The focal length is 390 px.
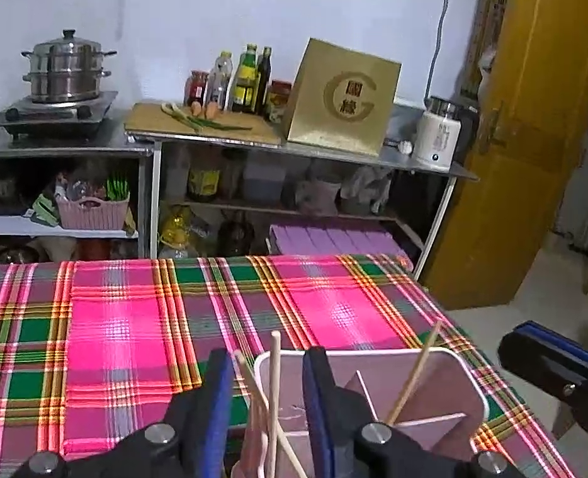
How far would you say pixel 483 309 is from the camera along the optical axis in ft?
6.208

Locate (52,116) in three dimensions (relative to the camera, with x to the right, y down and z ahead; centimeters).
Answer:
(-64.4, -34.2, 86.5)

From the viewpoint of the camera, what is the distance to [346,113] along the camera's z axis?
42.88 inches

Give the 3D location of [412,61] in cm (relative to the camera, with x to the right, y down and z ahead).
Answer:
(52.2, -77.3, 151.0)

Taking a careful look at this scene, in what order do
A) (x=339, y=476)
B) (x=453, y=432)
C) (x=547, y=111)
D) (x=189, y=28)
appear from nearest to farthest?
(x=339, y=476) < (x=453, y=432) < (x=189, y=28) < (x=547, y=111)

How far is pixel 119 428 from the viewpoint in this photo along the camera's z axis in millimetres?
281

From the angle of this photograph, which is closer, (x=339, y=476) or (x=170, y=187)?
(x=339, y=476)

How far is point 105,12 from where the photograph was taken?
3.589 ft

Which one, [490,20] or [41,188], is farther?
[490,20]

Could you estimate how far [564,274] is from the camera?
2.647 meters

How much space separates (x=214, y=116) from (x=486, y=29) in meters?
1.355

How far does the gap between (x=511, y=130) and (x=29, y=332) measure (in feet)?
5.398

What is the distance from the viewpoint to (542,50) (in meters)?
1.208

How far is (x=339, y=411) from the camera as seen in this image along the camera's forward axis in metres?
0.088

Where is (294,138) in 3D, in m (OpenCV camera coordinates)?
(0.003, -0.299, 1.127)

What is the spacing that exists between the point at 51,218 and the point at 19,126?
301 mm

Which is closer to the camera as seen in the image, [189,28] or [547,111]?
[189,28]

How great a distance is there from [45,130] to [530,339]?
1119mm

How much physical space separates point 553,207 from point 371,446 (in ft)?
7.105

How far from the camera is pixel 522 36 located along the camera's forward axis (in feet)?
3.783

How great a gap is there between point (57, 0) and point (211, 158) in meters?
0.865

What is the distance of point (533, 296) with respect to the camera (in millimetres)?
2165

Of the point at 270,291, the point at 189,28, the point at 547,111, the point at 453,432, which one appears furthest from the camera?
the point at 547,111
